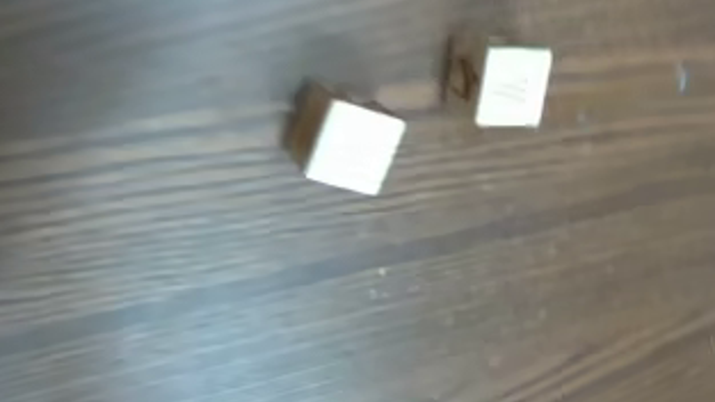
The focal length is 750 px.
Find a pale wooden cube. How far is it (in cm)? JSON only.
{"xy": [348, 133], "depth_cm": 26.2}
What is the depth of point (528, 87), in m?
0.29
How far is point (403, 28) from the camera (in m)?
0.29
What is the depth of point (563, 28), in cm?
32.1
